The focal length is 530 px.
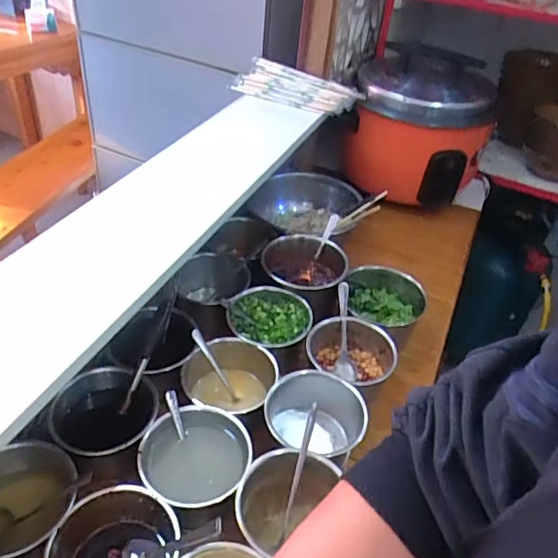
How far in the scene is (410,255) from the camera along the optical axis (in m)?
1.12

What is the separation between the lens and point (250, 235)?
1.00 metres

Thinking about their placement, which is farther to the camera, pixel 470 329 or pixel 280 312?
pixel 470 329

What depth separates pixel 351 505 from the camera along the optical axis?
1.266ft

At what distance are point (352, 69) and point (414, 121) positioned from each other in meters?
0.46

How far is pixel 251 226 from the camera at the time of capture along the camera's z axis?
0.98 meters

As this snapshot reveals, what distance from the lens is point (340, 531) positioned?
0.37m

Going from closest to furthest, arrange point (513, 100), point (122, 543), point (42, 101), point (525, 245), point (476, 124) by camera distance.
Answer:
point (122, 543) < point (476, 124) < point (513, 100) < point (525, 245) < point (42, 101)

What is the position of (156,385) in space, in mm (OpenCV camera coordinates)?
(-168, 145, 720)

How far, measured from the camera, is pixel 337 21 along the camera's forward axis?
1.26 m

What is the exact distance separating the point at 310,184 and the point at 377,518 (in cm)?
86.0

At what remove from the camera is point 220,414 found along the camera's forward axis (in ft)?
2.24

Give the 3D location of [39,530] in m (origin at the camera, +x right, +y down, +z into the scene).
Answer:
(-0.277, 0.290, 0.610)

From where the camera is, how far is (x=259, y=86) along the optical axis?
1074mm

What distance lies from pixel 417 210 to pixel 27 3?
1752 millimetres

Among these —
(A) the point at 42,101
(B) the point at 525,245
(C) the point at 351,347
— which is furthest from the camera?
(A) the point at 42,101

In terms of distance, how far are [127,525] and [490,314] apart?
50.98 inches

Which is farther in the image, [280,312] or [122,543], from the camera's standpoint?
[280,312]

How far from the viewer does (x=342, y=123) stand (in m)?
1.10

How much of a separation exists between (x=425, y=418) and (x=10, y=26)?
2267mm

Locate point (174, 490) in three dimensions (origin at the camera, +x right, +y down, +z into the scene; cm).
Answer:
(-12.5, 25.3, 63.1)

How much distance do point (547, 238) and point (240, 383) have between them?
124.7cm

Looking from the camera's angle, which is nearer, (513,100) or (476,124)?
(476,124)
